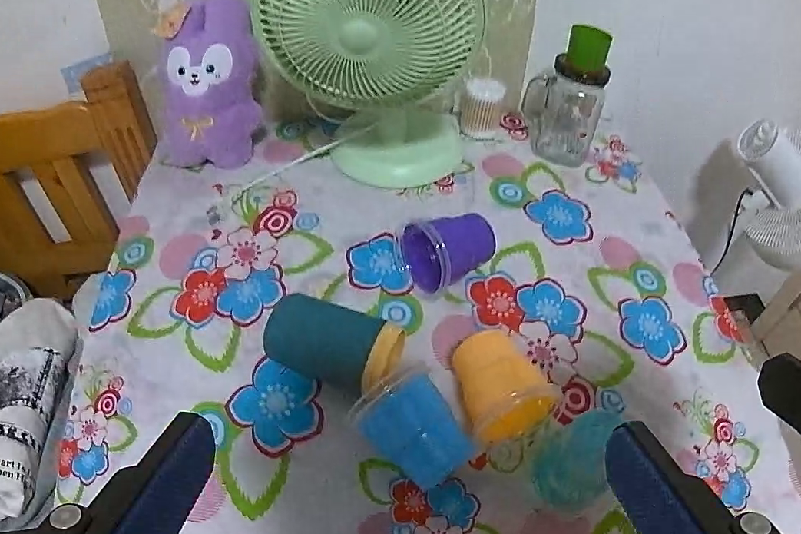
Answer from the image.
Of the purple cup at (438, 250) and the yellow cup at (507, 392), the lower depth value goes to the yellow cup.
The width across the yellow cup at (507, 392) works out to 6.3 cm.
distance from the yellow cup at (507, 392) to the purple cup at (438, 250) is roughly 14.4 cm
